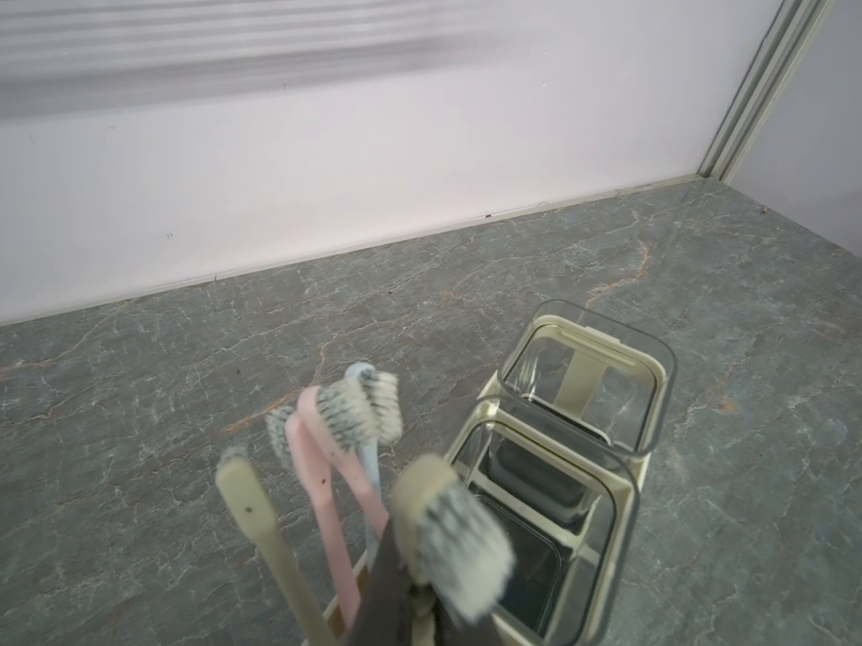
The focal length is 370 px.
Query: How far does the toothbrush near (239,486) sit from the gripper fingertips?
A. 4.9 centimeters B. 3.4 centimeters C. 7.2 centimeters D. 10.5 centimeters
Result: A
